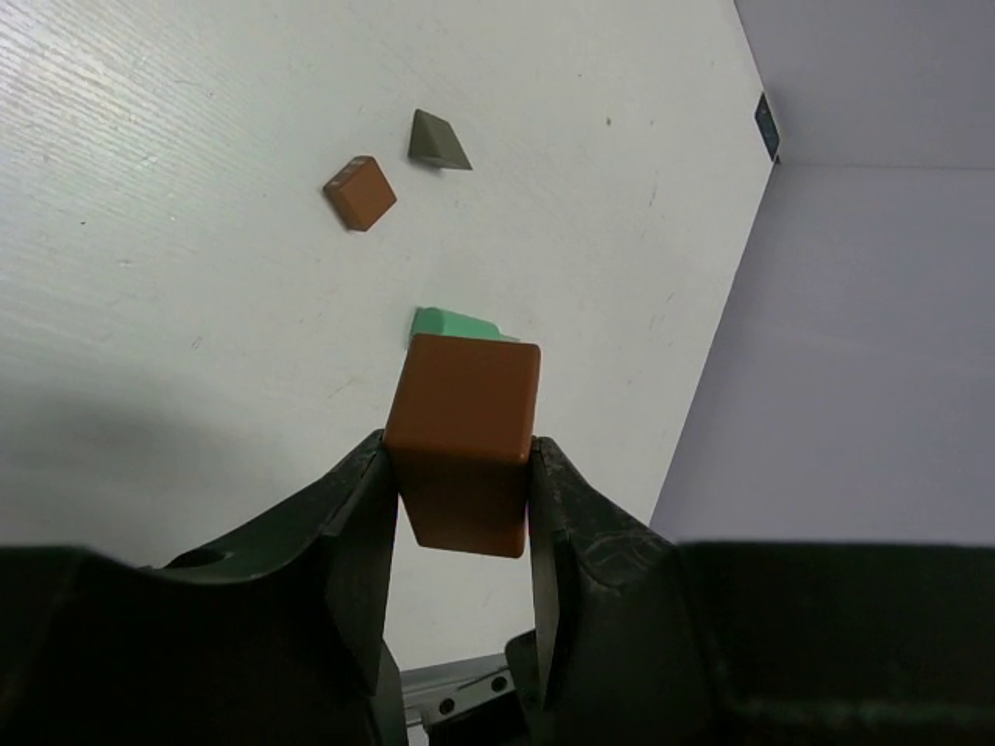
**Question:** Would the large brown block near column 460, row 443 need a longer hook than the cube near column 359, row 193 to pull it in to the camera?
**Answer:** No.

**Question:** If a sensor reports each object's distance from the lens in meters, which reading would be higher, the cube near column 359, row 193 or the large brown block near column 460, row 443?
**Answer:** The cube.

